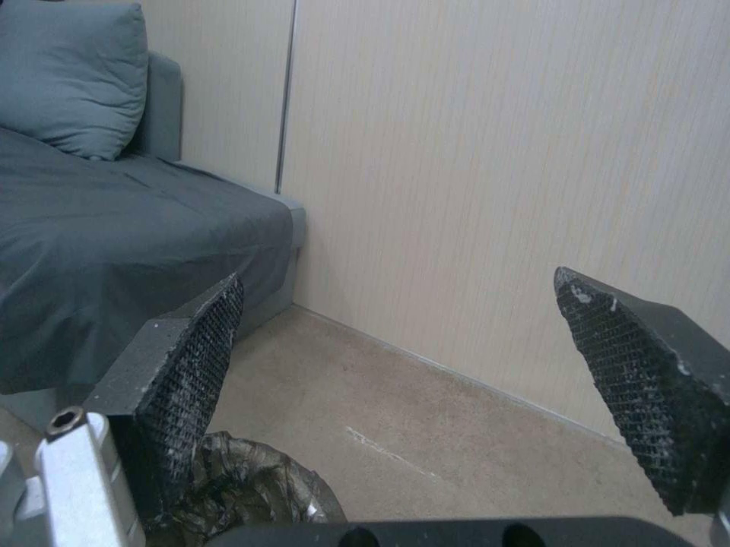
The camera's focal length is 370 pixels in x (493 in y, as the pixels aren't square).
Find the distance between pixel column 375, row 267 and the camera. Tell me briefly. Depth: 1.285 m.
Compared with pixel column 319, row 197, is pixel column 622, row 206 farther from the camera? No
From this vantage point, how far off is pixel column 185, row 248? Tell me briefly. Roughly 0.808 m.
